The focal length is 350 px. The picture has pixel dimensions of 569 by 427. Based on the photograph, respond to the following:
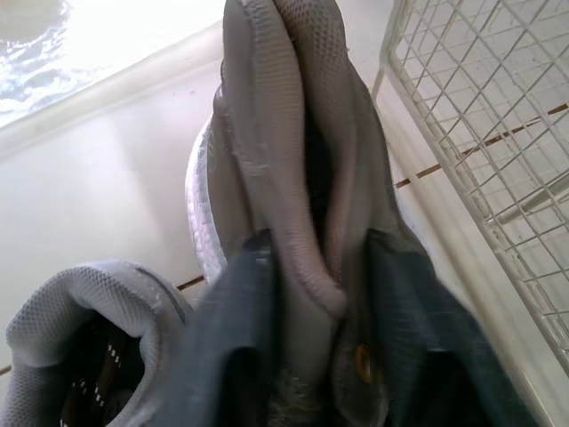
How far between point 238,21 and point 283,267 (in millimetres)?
53

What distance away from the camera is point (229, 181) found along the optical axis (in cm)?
10.4

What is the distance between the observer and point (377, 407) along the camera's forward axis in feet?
0.255

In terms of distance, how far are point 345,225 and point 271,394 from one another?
0.041m

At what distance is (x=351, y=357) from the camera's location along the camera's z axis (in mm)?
79

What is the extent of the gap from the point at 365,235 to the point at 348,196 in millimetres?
11

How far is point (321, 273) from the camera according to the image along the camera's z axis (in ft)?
0.245

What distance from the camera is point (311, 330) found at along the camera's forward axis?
0.076 metres

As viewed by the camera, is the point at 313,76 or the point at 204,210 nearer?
the point at 313,76

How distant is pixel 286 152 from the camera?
0.076 meters

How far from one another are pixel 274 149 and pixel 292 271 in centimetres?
2.6

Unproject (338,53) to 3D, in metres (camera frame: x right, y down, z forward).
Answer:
(0.011, -0.034, 0.076)

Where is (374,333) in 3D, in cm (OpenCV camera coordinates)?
(1.9, 2.7, 7.6)

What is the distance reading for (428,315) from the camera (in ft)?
0.210

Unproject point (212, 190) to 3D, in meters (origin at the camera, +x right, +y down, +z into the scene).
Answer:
(-0.023, -0.006, 0.109)

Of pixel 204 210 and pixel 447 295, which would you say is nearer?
pixel 447 295

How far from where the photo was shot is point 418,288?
6.8 centimetres

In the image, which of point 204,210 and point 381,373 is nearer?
point 381,373

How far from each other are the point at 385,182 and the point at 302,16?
0.144 feet

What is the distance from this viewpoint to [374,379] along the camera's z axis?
7.8cm

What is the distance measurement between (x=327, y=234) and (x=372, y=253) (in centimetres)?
1.1
